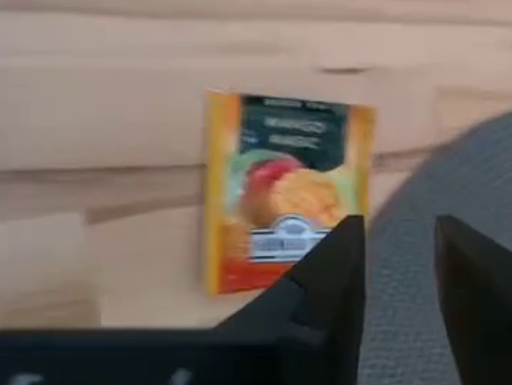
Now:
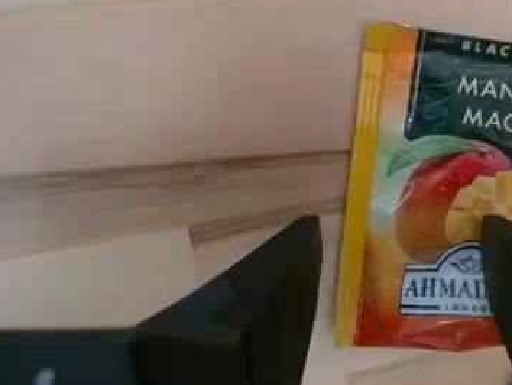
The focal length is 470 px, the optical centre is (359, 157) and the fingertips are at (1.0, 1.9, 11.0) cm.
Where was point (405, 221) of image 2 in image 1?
[246, 203]
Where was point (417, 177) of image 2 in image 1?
[248, 175]
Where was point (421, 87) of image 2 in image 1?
[242, 124]
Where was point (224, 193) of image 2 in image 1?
[109, 189]
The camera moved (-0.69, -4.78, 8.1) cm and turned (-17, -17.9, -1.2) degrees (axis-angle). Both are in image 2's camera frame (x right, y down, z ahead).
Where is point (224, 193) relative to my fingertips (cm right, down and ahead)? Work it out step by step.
In image 1: (109, 189)
Lens distortion: small
Corrected for the turn = (109, 189) rotated by (17, 17.9, 1.2) degrees = (273, 47)
Shift in y = 47 - 193 = -146 px
Pixels from centre = 47 - 157 = -110 px
Depth = (focal length · move down - pixels from centre · move ahead) / shift = (470 · (-4.78) - (-110) · 8.1) / (-146) = (-2246.6 - (-891)) / (-146) = -1355.6 / (-146) = 9.3 cm
Right of the camera = (x - centre x) · depth / focal length = (224 - 359) · 9.3 / 470 = -2.7 cm
Down from the camera = (y - centre y) · depth / focal length = (193 - 157) · 9.3 / 470 = 0.7 cm
Offset = (right, down, depth) - fingertips = (-2.7, 0.7, 9.3) - (1.0, 1.9, 11.0) = (-3.7, -1.2, -1.7) cm
Would the fingertips close on that exact spot? maybe
